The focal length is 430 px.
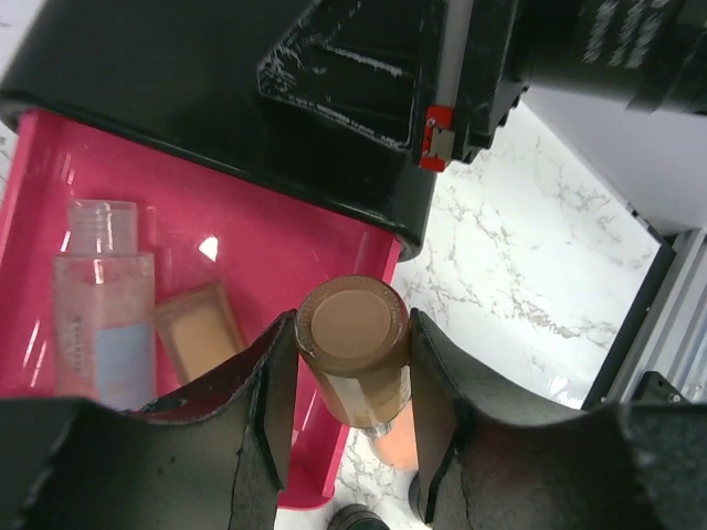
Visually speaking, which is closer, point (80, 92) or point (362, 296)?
point (362, 296)

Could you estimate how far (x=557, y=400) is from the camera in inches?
16.77

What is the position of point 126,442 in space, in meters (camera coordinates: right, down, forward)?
(-0.022, 0.016, 0.040)

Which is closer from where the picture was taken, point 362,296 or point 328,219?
point 362,296

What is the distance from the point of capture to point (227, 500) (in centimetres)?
6.4

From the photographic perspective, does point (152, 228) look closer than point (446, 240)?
Yes

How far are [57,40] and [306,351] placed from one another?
0.159m

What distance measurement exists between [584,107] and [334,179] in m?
0.411

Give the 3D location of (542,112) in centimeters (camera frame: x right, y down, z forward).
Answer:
(20.8, -17.7, 49.0)

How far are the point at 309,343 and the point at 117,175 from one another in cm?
14.6

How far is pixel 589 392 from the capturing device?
17.45 inches

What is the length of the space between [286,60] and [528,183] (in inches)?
14.52

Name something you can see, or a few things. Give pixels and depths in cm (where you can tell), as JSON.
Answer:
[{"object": "peach tube", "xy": [356, 358], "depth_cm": 12.4}, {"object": "clear pink bottle", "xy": [103, 299]}]

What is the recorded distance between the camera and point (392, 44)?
0.141m

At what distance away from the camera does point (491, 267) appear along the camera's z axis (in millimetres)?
430

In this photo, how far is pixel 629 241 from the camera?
1.641ft

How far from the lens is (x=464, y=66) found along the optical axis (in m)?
0.111

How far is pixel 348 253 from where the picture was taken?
238mm
